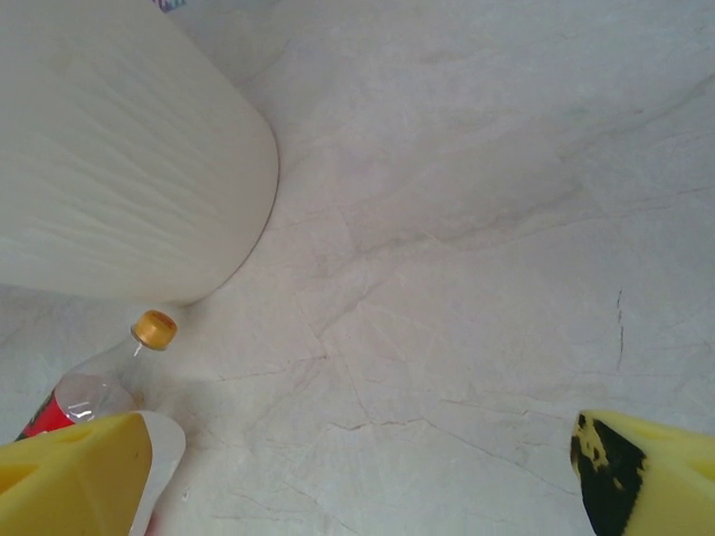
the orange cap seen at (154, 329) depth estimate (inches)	13.6
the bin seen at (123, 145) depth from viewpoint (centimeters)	26.7
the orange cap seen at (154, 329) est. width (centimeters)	3.2
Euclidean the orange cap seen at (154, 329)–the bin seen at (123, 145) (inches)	5.8
